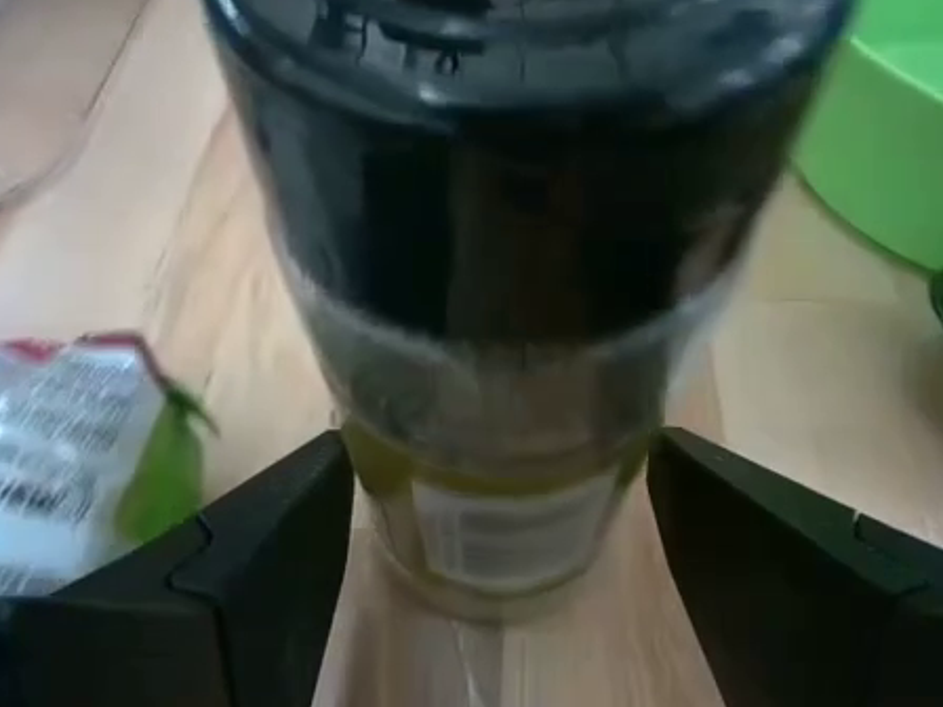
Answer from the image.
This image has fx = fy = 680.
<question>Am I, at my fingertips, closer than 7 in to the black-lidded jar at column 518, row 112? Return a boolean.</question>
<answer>True</answer>
